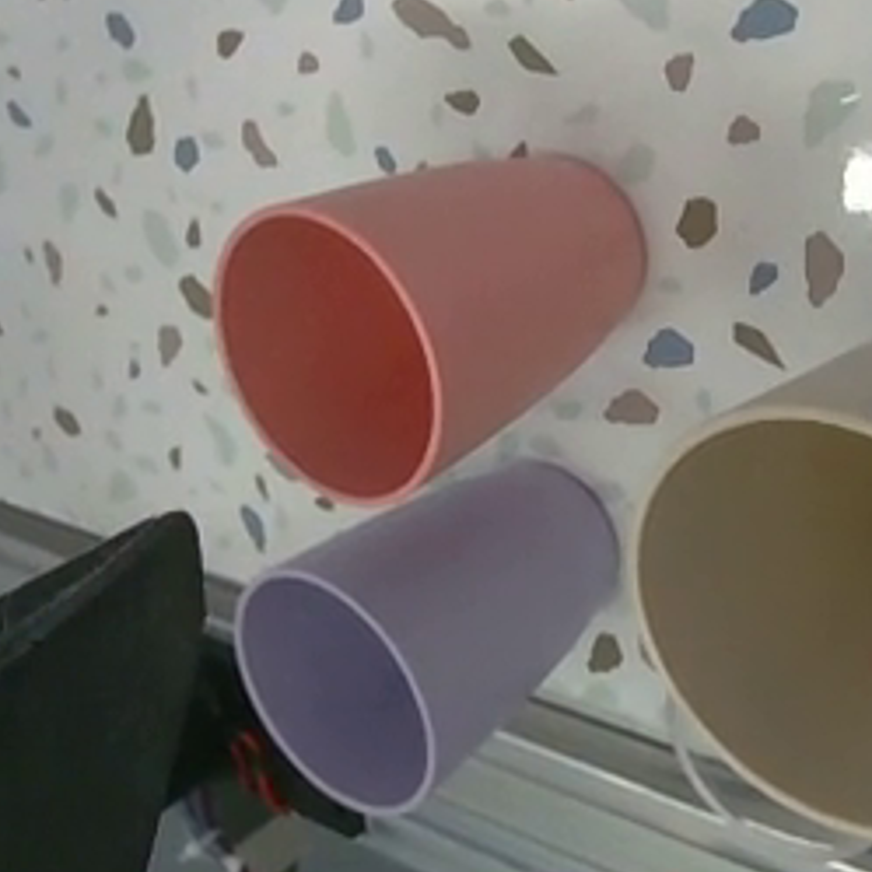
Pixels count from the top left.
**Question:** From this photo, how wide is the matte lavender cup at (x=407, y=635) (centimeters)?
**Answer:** 7.2 centimeters.

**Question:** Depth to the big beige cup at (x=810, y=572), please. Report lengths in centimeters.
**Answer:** 29.2 centimeters.

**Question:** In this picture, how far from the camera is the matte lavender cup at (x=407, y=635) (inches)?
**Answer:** 14.3 inches.

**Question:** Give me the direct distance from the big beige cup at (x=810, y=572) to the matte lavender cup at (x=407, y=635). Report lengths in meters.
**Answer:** 0.122 meters.

